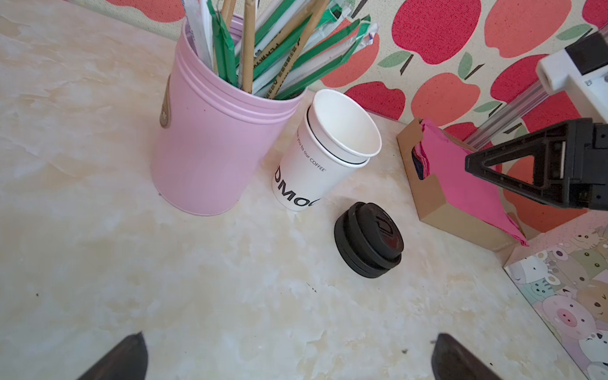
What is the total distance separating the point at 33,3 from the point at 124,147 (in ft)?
0.737

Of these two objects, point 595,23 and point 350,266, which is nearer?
point 350,266

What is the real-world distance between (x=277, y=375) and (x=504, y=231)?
45.8 cm

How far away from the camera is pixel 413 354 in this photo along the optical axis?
365 millimetres

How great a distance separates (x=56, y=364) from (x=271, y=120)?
21.9 centimetres

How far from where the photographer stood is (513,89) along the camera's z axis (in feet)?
2.483

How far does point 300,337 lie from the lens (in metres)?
0.300

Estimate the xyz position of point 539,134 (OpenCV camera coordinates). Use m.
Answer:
(0.199, -0.045, 0.260)

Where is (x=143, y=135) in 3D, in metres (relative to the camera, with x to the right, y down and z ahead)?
(-0.182, -0.058, 0.324)

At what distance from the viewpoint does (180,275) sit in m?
0.269

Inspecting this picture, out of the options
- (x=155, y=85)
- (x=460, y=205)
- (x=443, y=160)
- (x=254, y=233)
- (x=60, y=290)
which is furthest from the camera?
(x=443, y=160)

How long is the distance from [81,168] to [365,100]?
56.3cm

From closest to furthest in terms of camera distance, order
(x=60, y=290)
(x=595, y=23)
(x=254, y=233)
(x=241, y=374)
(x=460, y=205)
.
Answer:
(x=60, y=290), (x=241, y=374), (x=254, y=233), (x=460, y=205), (x=595, y=23)

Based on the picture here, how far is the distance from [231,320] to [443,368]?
0.219 metres

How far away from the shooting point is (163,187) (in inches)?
11.39

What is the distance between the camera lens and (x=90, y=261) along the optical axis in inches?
9.33

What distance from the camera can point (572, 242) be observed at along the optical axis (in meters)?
0.501

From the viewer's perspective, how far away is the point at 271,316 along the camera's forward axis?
296mm

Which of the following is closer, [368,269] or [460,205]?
[368,269]

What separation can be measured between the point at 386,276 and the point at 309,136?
218 millimetres

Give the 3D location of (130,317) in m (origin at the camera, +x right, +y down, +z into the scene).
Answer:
(-0.139, 0.094, 0.232)

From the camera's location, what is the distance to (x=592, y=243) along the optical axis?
1.588 ft
